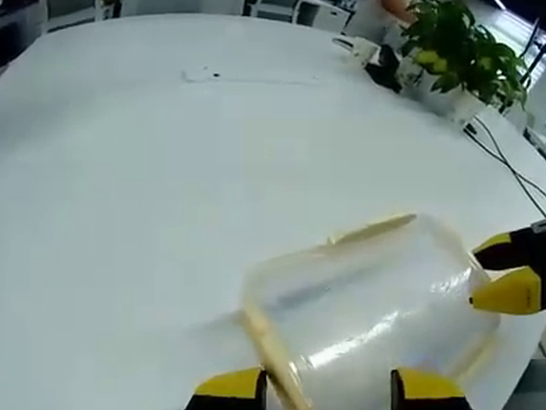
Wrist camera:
**Question:** For this image, determine the depth of the spot at x=303, y=46. Tell me briefly.
**Answer:** Somewhere near 71.4 cm.

**Question:** Distance of the spot at x=140, y=82 relative to the spot at x=541, y=82? Answer in a sentence.
**Answer:** They're about 558.4 cm apart.

**Question:** Which of the spot at x=541, y=82 and the spot at x=140, y=82 is the camera farther from? Answer in a sentence.
**Answer:** The spot at x=541, y=82 sits farther back.

**Question:** how far is the spot at x=409, y=139 from the spot at x=133, y=282 in real life
Tell me briefly.
**Answer:** About 47.9 cm.

**Question:** I need to know if the spot at x=409, y=139 is closer than 20 cm to the camera.
**Answer:** No.

